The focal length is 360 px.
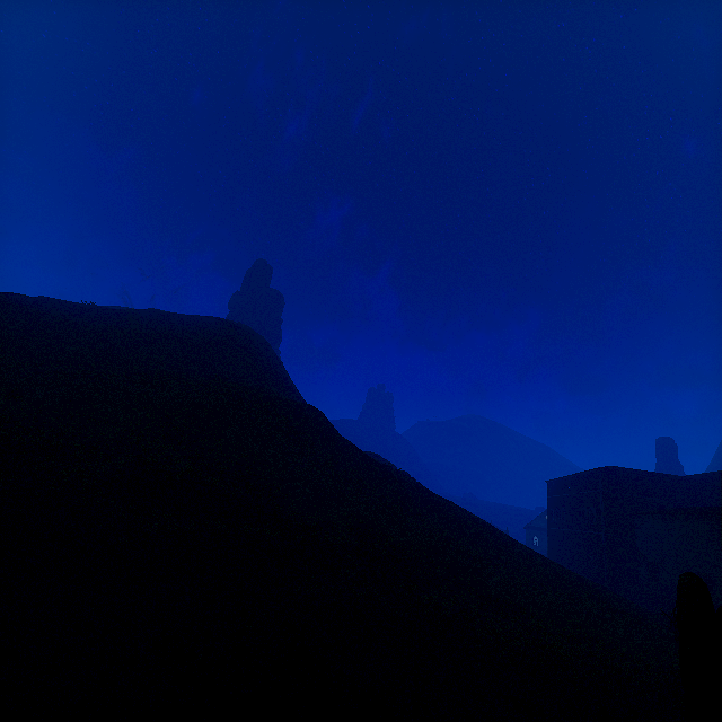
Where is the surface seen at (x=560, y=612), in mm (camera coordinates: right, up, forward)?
(10049, -12668, 18219)

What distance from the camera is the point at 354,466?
2800 centimetres

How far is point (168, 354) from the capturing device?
1273 inches

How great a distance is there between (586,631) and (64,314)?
44672 mm

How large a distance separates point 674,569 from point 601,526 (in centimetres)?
726

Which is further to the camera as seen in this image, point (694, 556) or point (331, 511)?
point (694, 556)

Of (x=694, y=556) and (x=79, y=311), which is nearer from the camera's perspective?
(x=694, y=556)

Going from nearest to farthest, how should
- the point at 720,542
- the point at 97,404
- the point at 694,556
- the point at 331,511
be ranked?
the point at 97,404 < the point at 331,511 < the point at 720,542 < the point at 694,556

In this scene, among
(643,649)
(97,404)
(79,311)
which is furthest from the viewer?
(79,311)

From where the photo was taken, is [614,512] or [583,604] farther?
[614,512]

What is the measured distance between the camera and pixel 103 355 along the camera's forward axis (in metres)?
25.8

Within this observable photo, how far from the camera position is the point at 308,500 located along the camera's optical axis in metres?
23.1

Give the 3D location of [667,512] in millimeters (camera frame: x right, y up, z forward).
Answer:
(24857, -12314, 29297)

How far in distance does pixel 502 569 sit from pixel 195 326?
37126mm

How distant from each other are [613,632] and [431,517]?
12.1m

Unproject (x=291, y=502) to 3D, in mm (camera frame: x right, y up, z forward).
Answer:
(-3844, -7844, 20000)

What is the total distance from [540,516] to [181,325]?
264 feet

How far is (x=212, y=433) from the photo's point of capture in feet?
66.4

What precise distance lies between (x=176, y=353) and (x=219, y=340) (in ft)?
21.0

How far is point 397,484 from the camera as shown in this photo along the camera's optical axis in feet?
92.6

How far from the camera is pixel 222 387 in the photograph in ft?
82.9

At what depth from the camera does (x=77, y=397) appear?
62.5ft

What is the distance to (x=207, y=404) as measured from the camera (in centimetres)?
2216
